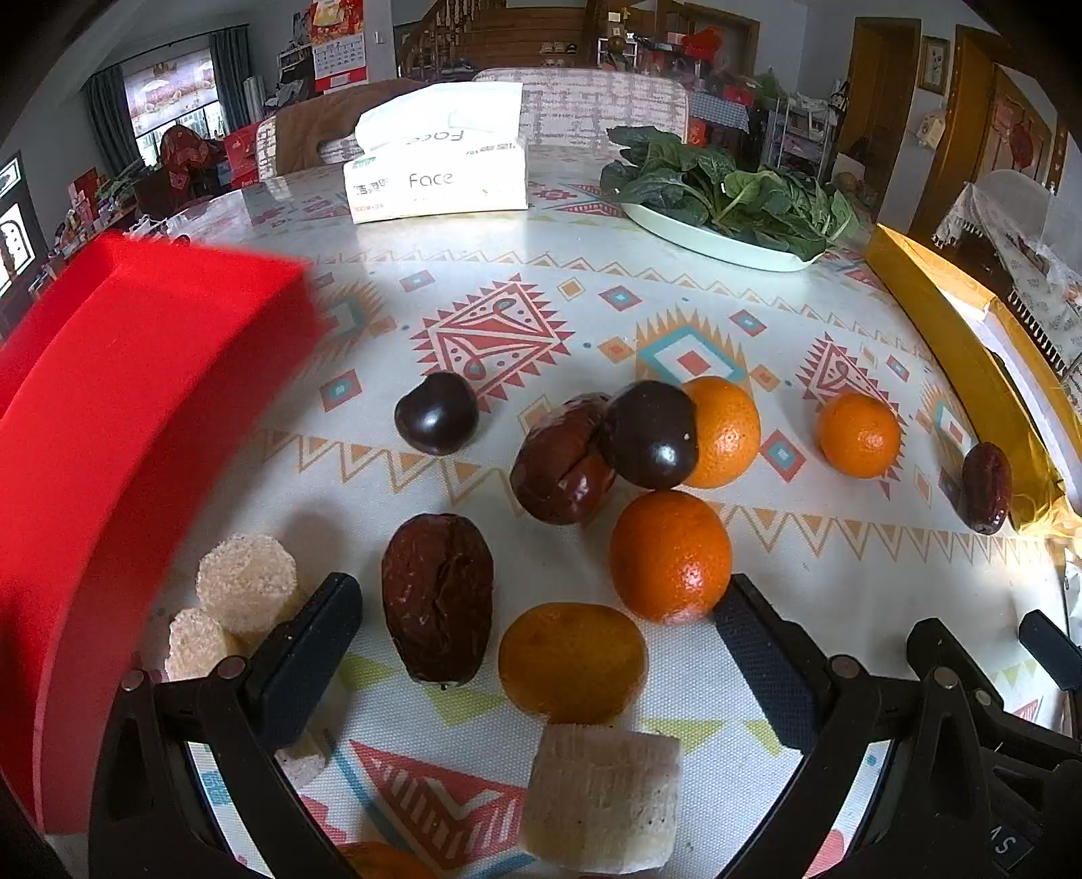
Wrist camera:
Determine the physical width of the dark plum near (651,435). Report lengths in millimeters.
26 mm

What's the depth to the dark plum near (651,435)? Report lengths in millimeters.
96 mm

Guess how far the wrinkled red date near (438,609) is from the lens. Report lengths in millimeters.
87 mm

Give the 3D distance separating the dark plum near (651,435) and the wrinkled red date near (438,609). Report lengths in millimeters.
64 mm

